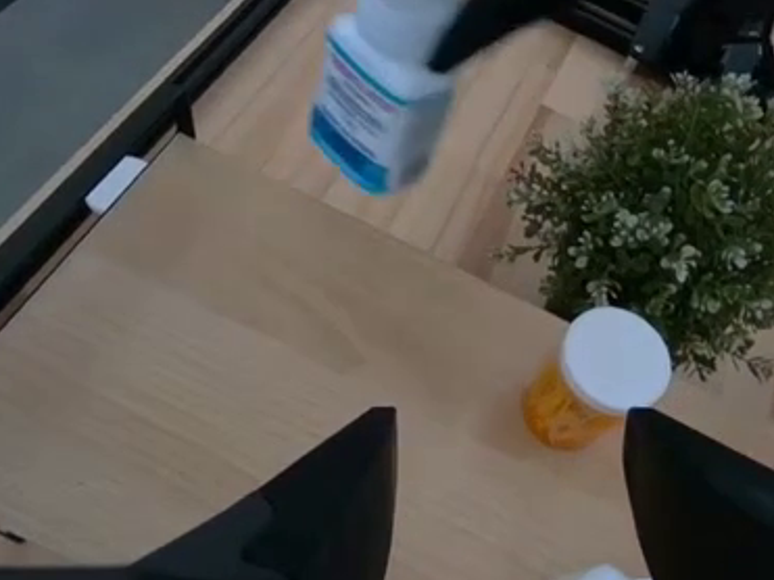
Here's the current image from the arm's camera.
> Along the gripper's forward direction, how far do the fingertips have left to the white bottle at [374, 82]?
~0.176 meters
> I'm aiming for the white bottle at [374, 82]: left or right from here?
Left
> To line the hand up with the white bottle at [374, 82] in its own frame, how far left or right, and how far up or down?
0.044 meters left and 0.055 meters up
